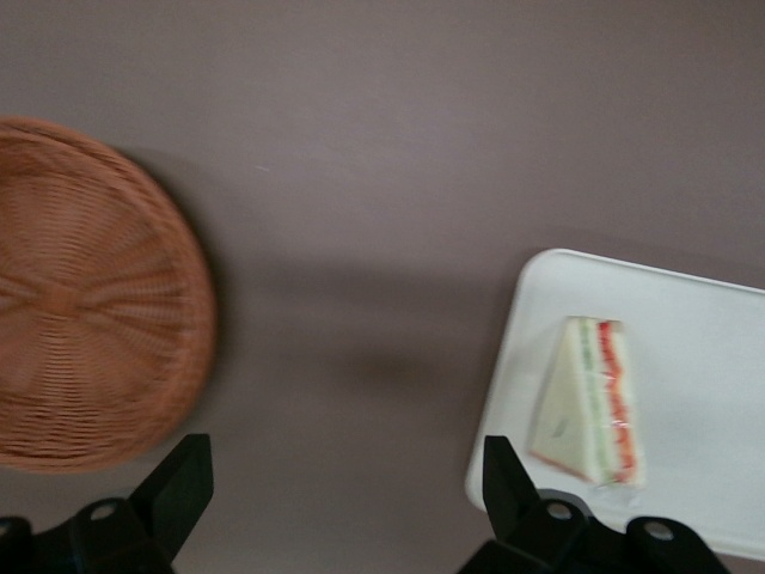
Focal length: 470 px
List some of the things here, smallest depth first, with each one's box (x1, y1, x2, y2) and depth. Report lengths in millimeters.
1. wrapped sandwich: [530, 317, 645, 487], 359 mm
2. brown wicker basket: [0, 117, 215, 472], 414 mm
3. white tray: [466, 250, 765, 560], 429 mm

